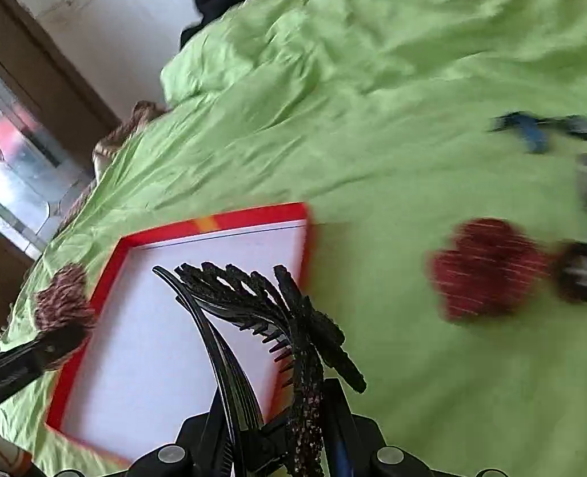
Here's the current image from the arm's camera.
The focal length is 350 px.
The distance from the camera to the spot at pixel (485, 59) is 14.8 inches.
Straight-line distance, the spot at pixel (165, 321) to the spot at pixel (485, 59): 20.1 inches.
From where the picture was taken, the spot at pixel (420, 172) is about 13.4 inches away.
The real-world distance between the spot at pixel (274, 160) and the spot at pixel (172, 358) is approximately 11.1 inches.
